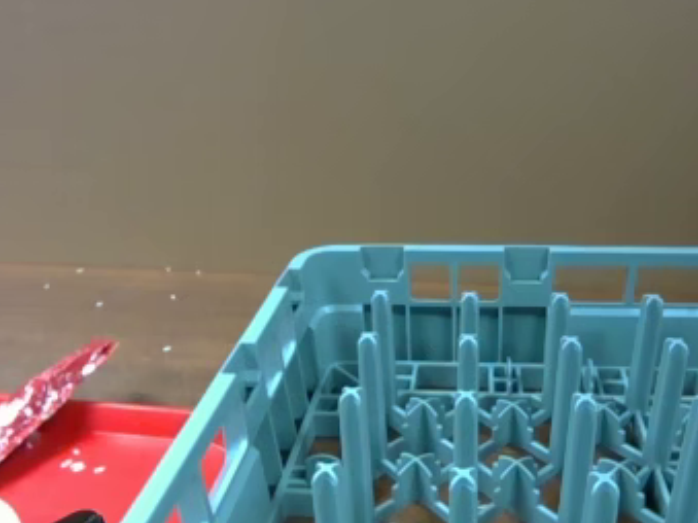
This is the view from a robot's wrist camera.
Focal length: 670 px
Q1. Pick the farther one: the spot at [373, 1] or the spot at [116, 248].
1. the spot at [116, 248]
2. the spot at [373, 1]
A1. 1

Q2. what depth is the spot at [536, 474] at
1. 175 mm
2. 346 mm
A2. 2

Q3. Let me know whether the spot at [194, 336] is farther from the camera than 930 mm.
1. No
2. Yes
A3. 1

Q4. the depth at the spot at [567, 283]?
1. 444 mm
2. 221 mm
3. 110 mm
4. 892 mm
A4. 1

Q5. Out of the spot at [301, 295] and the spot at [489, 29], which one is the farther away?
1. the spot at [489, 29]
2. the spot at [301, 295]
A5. 1

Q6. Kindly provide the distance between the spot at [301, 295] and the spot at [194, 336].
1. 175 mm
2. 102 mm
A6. 1

